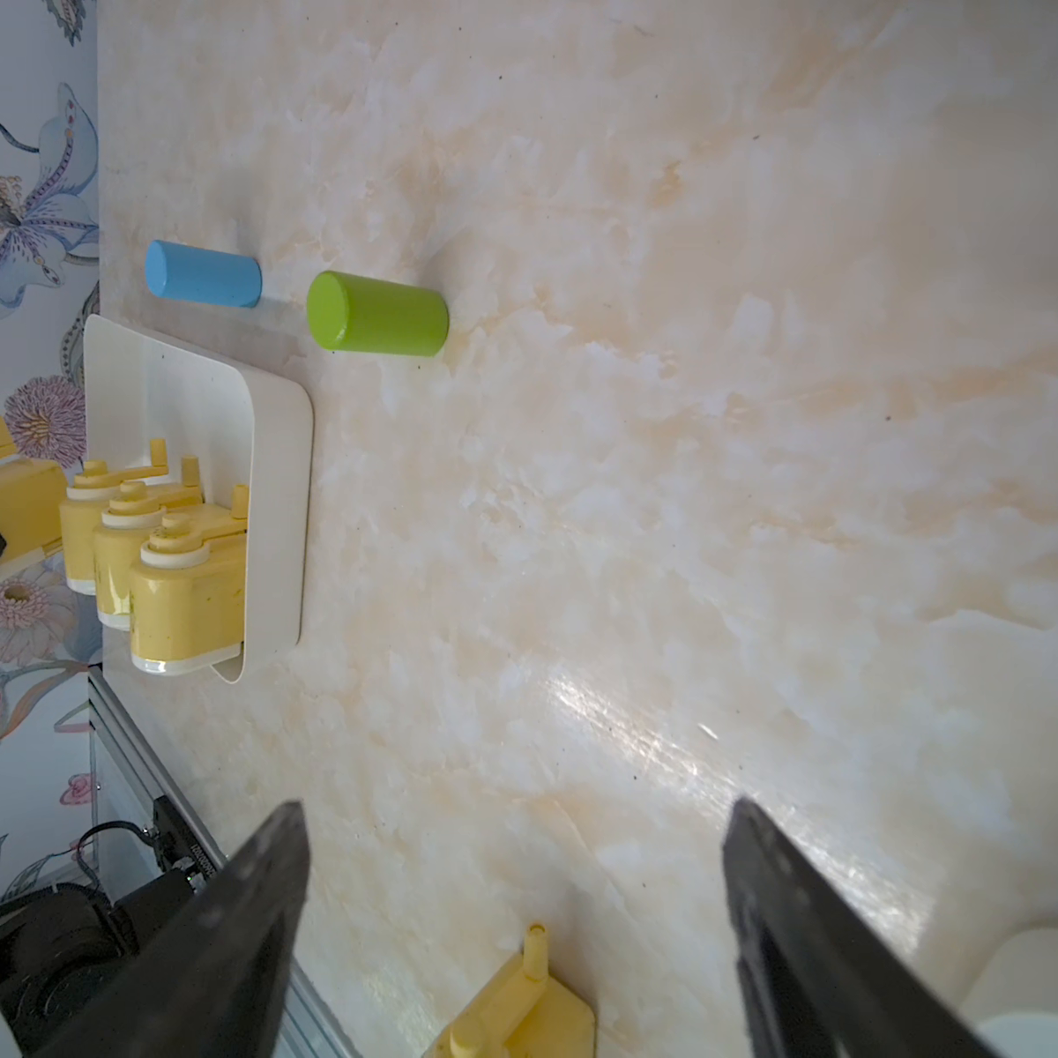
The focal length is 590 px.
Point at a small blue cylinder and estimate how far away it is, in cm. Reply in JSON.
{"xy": [190, 273], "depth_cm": 34.2}
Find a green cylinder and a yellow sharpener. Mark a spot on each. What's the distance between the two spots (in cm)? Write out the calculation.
Green cylinder: pixel (367, 314), depth ≈ 24.3 cm
Yellow sharpener: pixel (2, 490), depth ≈ 38.7 cm
Offset in the image plane ≈ 28.2 cm
Depth offset = 38.7 - 24.3 = 14.4 cm
Straight-line distance = √(offset in the image plane² + depth offset²) = √(28.2² + 14.4²) = 31.7 cm
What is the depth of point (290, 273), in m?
0.355
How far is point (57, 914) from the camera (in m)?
0.471
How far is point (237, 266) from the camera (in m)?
0.362
